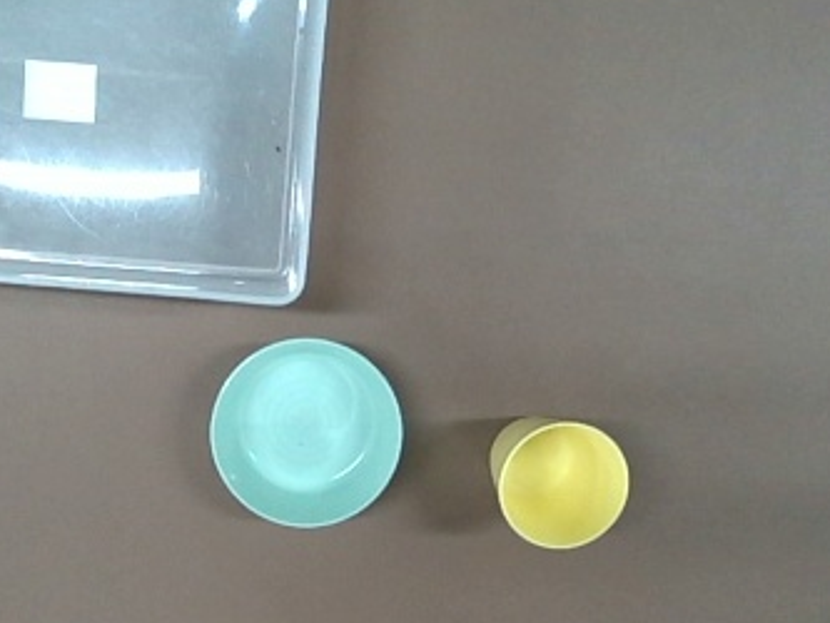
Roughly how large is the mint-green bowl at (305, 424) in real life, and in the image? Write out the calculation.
True size ≈ 12.3 cm
Edges: (210, 433), (400, 433)
Size in pixels = 400 - 210 = 190 px
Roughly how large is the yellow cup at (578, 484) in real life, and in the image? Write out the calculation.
True size ≈ 7.6 cm
Edges: (497, 484), (626, 484)
Size in pixels = 626 - 497 = 129 px
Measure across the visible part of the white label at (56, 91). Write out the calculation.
True size ≈ 4.4 cm
Edges: (26, 89), (95, 94)
Size in pixels = sqrt((95 - 26)^2 + (94 - 89)^2) = 69 px
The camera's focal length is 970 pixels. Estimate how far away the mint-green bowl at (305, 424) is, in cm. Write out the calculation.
Distance from the camera = focal length * true size / size in pixels = 970 * 12.3 / 190 = 62.8 cm
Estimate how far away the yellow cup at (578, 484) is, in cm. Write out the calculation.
Distance from the camera = focal length * true size / size in pixels = 970 * 7.6 / 129 = 57.1 cm
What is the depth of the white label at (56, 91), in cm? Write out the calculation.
Distance from the camera = focal length * true size / size in pixels = 970 * 4.4 / 69 = 61.9 cm
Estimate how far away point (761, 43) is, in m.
0.61
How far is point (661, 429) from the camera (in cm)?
64.8
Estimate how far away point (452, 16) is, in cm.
60.2
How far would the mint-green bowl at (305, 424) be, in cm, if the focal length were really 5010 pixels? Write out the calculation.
Distance from the camera = focal length * true size / size in pixels = 5010 * 12.3 / 190 = 324.3 cm
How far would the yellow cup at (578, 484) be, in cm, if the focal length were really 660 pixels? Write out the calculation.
Distance from the camera = focal length * true size / size in pixels = 660 * 7.6 / 129 = 38.9 cm
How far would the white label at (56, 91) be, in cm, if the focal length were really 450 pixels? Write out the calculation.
Distance from the camera = focal length * true size / size in pixels = 450 * 4.4 / 69 = 28.7 cm
